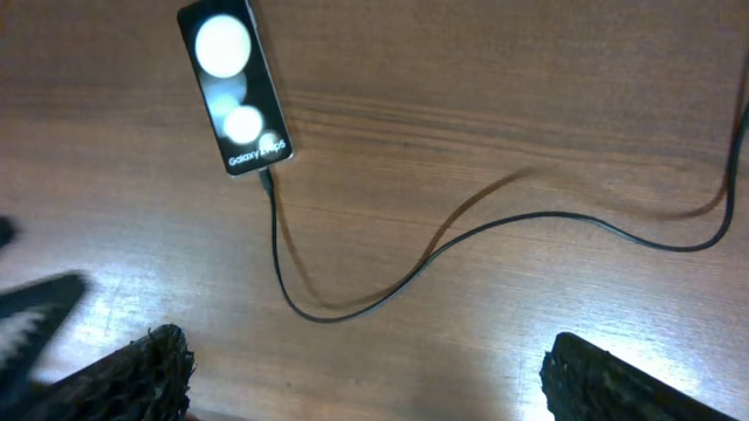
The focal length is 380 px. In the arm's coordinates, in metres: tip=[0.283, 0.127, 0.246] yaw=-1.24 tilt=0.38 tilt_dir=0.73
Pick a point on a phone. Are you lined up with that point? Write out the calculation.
Phone: pixel (217, 21)
Going straight down, the gripper lands at: (416, 226)
Offset right in the image ≈ -0.186 m
Offset up in the image ≈ 0.188 m
Image right, in the arm's axes = (cos(yaw), sin(yaw)) = (cos(-1.24), sin(-1.24)) = (0.325, -0.946)
Image up, in the arm's axes = (-sin(yaw), cos(yaw)) = (0.946, 0.325)
Move = offset right * image right + offset up * image up = -0.186 * (0.325, -0.946) + 0.188 * (0.946, 0.325) = (0.117, 0.237) m
New position = tip + move = (0.283, 0.127) + (0.117, 0.237) = (0.400, 0.364) m
Distance to move = sqrt(0.117^2 + 0.237^2) = 0.264 m
Lined up (within 0.02 m)? 0.264 >= 0.02, so no
